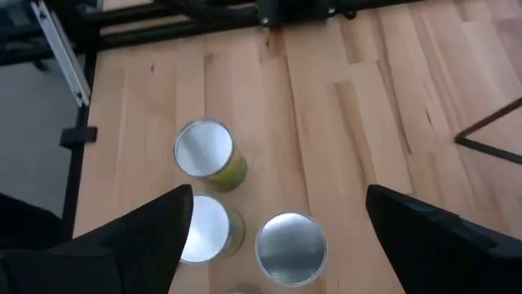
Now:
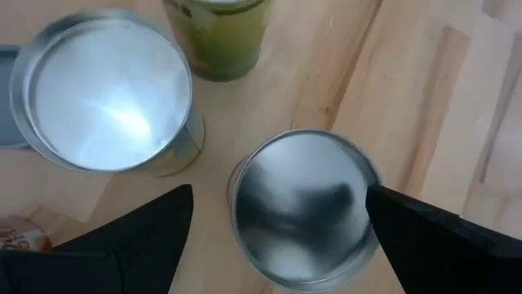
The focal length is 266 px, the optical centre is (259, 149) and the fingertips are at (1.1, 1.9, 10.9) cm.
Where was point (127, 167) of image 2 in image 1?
[213, 255]
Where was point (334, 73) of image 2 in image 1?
[290, 146]
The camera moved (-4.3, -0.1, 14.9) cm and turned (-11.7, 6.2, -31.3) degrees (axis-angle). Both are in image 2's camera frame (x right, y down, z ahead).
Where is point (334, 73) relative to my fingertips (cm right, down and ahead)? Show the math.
Same point in image 1: (290, 146)
Lens distortion: small
Without the rotation = (290, 146) rotated by (11.7, -6.2, 31.3) degrees = (274, 103)
Parallax in x = 274 − 334 = -60 px
Pixels from centre = 274 − 259 = 15 px
Depth = (focal length × move right − pixels from centre × move ahead) ÷ parallax = (266 × (-4.3) − 15 × 14.9) ÷ (-60) = (-1143.8 − 223.5) ÷ (-60) = -1367.3 ÷ (-60) = 22.8 cm
Right of the camera = (x − centre x) × depth ÷ focal length = (334 − 259) × 22.8 ÷ 266 = 6.4 cm
Down from the camera = (y − centre y) × depth ÷ focal length = (73 − 149) × 22.8 ÷ 266 = -6.5 cm
Offset = (right, down, depth) − fingertips = (6.4, -6.5, 22.8) − (1.1, 1.9, 10.9) = (5.3, -8.4, 11.9) cm
Would the fingertips close on that exact spot? no
